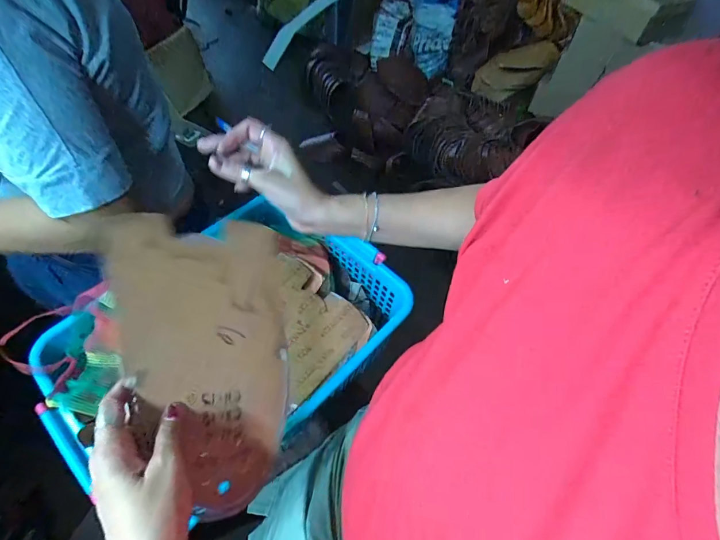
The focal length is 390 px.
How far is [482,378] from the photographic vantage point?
197mm

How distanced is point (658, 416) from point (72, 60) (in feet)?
1.838

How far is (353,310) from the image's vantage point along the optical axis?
1.830ft

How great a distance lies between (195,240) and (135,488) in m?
0.228

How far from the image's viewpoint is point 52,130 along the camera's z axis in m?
0.398

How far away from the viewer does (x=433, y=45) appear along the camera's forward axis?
5.405 ft

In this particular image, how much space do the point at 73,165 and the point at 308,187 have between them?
25.8 centimetres

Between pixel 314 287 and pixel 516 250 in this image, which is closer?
pixel 516 250

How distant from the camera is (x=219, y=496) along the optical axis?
1.095 feet

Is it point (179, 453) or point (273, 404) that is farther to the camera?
point (273, 404)

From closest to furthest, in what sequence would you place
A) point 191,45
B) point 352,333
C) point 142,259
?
point 142,259
point 352,333
point 191,45

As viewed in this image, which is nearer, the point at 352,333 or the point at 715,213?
the point at 715,213

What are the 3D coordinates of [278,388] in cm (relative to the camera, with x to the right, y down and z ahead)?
(-8.0, 11.7, 38.9)

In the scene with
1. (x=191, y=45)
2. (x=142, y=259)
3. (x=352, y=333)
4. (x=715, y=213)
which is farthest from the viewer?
(x=191, y=45)

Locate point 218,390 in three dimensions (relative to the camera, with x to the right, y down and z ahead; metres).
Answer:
(-0.131, 0.112, 0.363)

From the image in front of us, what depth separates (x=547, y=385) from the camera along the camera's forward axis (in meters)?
0.176

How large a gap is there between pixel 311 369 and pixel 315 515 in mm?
165

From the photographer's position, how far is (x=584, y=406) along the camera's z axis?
16.6cm

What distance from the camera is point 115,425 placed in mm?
291

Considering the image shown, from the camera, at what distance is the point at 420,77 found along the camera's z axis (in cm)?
163.7

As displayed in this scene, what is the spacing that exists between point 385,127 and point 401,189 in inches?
13.30

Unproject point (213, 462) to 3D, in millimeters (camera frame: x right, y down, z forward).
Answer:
(-126, 166, 337)

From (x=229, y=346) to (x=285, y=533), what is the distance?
23.7 centimetres
